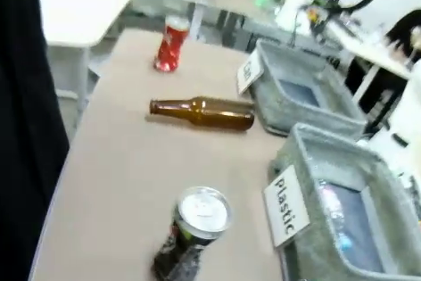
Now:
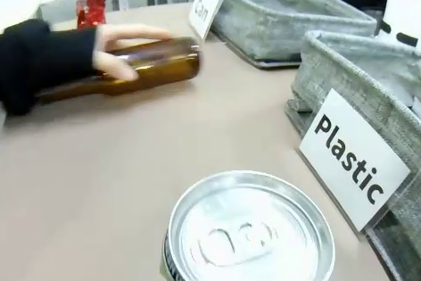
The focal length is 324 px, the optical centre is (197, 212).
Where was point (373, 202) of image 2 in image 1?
[287, 233]
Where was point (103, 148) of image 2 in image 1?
[150, 148]
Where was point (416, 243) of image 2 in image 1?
[300, 262]
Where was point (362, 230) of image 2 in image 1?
[277, 247]
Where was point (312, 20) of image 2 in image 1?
[313, 111]
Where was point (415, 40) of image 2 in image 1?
[405, 144]
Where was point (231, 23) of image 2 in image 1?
[262, 91]
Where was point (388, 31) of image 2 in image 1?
[387, 131]
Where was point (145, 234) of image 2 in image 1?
[160, 205]
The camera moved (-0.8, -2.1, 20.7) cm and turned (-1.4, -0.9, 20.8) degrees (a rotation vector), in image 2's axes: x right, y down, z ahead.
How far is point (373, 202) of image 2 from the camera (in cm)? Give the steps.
Same point in image 1: (287, 233)
Lens distortion: too large to triangulate
Depth: about 23.3 cm
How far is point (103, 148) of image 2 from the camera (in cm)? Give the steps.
Same point in image 1: (150, 148)
Lens distortion: too large to triangulate
Depth: about 31.7 cm
